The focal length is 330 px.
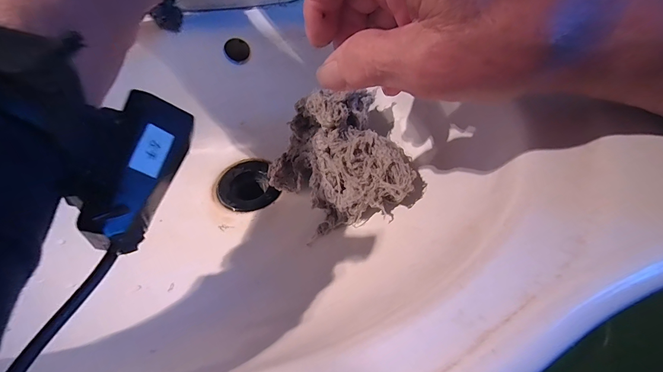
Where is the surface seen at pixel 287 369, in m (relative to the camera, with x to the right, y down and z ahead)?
(-0.015, 0.063, 0.114)

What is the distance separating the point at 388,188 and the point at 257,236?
0.116 m

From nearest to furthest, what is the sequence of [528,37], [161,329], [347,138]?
[528,37]
[161,329]
[347,138]

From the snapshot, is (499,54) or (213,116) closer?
(499,54)

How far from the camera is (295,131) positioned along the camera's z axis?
280 millimetres

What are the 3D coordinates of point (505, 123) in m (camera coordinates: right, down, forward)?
(0.110, -0.039, 0.208)

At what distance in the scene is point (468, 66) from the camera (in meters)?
0.135

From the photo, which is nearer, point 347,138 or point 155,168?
point 155,168

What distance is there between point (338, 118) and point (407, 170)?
0.209 ft

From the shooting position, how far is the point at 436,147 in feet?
0.846

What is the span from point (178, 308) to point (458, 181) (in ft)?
0.657

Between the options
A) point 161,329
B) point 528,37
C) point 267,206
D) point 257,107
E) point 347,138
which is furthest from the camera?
point 257,107

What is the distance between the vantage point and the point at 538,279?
126mm

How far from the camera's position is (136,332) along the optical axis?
0.187 m

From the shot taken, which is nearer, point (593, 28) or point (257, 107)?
point (593, 28)

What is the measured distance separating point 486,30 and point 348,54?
6.5cm

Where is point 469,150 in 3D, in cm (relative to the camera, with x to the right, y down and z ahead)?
(9.6, -2.5, 23.0)

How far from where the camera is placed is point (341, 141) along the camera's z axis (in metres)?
0.250

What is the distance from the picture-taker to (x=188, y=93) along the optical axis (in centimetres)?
31.2

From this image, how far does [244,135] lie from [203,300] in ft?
0.572

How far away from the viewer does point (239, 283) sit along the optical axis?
9.08 inches

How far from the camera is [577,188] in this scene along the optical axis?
160 millimetres

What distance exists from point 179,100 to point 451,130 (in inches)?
9.63
